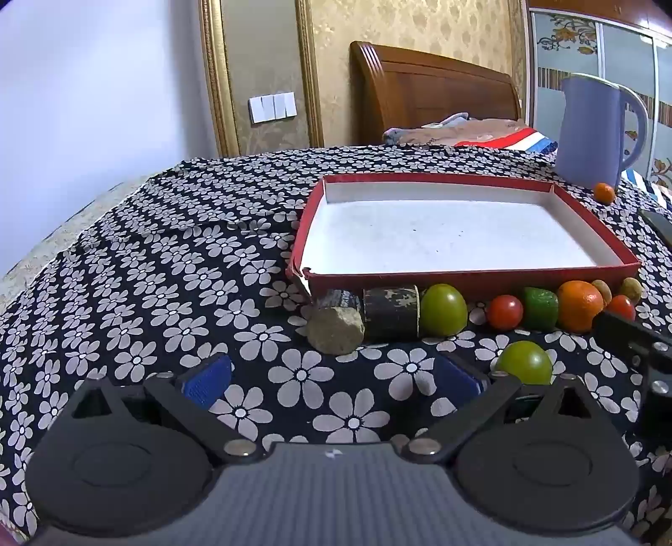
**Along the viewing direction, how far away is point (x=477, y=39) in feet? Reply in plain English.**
Roughly 5.1 feet.

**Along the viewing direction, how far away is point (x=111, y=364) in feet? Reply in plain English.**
Roughly 0.6 feet.

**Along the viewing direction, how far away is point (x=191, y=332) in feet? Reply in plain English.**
Roughly 0.7 feet.

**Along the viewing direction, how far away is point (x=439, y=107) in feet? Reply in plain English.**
Roughly 4.6 feet.

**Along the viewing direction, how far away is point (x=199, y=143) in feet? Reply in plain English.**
Roughly 3.1 feet.

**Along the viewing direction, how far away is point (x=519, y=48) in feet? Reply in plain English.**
Roughly 6.3 feet.

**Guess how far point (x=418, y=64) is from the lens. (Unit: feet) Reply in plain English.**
That's 4.1 feet.

